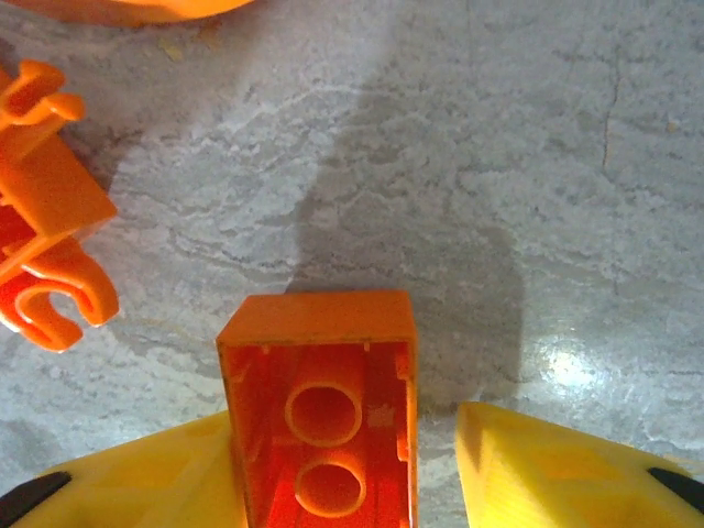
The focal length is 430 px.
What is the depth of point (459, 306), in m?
0.089
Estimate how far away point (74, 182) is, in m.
0.072
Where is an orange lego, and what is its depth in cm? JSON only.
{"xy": [319, 365], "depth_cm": 7.2}
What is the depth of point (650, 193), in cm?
8.0
